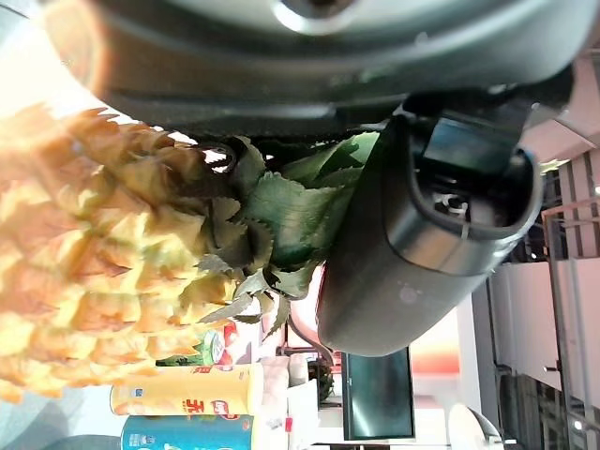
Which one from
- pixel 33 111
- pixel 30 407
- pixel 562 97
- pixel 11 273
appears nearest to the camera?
pixel 562 97

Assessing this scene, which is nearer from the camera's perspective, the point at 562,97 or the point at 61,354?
the point at 562,97

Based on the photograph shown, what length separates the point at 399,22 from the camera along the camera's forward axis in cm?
3.9

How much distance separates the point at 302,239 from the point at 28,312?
2.95 inches

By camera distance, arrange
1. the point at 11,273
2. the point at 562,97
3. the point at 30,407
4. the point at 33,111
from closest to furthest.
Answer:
the point at 562,97
the point at 11,273
the point at 33,111
the point at 30,407

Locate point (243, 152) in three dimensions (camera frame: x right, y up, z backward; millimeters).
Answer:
(-21, 25, -82)

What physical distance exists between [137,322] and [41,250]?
1.20 inches

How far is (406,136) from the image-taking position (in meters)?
0.054

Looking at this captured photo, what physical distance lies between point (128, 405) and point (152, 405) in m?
0.031

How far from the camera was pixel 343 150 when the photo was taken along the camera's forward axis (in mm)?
82

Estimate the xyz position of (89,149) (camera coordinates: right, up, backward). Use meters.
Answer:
(-0.067, 0.026, -0.084)

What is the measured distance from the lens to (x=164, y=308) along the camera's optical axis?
0.284ft

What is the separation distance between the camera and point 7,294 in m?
0.073

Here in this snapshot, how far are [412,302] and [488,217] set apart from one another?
0.082ft

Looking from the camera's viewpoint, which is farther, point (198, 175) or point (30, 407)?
point (30, 407)

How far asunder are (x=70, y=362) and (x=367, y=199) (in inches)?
3.83

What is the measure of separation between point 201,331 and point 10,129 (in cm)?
8.5

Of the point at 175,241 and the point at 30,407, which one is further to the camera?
the point at 30,407

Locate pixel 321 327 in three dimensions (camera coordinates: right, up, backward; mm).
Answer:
(2, -30, -93)

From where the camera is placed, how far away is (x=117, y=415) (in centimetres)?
39.6

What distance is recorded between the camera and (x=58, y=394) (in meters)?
0.093

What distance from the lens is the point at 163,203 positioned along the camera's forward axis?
81mm

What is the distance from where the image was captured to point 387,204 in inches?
2.27
